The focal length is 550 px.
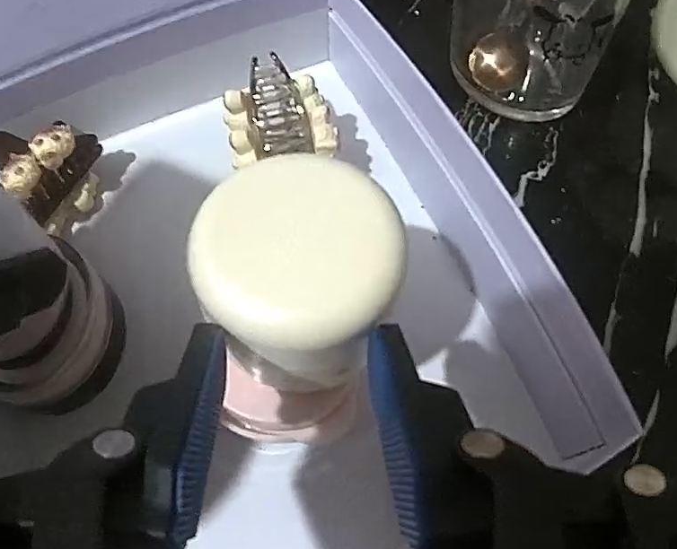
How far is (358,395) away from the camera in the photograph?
0.192 metres

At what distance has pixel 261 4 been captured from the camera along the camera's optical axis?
0.223 m

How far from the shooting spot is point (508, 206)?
17.1 centimetres

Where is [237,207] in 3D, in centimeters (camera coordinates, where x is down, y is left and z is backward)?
(-1.6, 2.4, -12.9)

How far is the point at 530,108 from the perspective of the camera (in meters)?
0.244

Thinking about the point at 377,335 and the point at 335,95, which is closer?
the point at 377,335

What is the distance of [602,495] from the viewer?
73mm

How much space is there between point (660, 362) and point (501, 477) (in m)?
0.171

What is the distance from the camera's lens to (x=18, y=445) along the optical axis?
18.9 centimetres

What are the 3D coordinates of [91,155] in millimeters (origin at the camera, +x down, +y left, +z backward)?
(-50, 109, -221)

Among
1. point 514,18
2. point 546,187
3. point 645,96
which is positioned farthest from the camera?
point 645,96

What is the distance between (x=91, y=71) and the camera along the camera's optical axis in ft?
0.700

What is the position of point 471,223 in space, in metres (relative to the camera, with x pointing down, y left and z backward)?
(-0.018, -0.049, -0.197)

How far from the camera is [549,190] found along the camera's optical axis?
0.791ft

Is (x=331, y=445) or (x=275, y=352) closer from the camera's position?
(x=275, y=352)

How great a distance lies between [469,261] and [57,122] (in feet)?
0.635

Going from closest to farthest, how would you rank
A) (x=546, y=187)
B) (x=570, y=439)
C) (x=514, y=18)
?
(x=570, y=439) → (x=514, y=18) → (x=546, y=187)

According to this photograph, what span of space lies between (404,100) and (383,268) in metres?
0.113

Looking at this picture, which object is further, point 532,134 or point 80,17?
point 532,134

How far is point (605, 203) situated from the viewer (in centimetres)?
23.8

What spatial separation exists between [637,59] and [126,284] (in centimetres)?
30.7

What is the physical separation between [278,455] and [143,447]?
117mm

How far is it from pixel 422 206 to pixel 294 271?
0.404 ft
